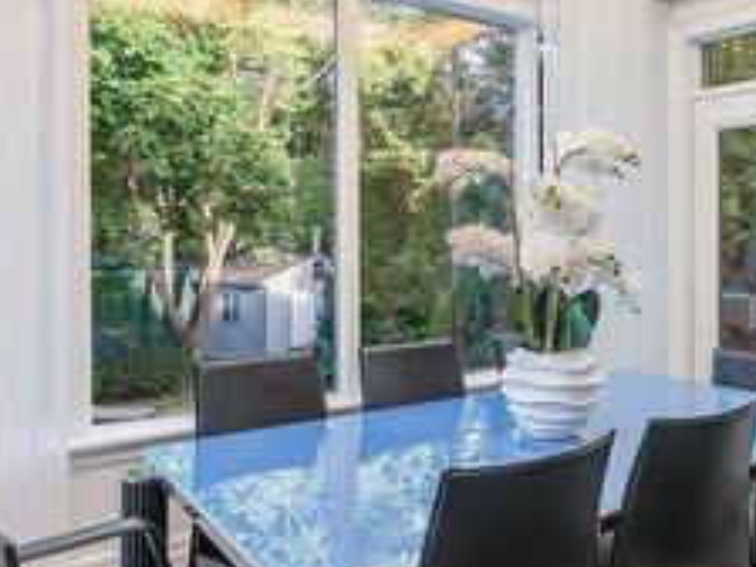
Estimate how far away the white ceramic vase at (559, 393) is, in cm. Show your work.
Edges: (500, 392), (604, 392)
Real size ≈ 28.8 cm
Apparent size = 604 − 500 = 104 px
Focal length ≈ 780 px
Depth = focal length × real size / apparent size = 780 × 28.8 / 104 = 216.0 cm
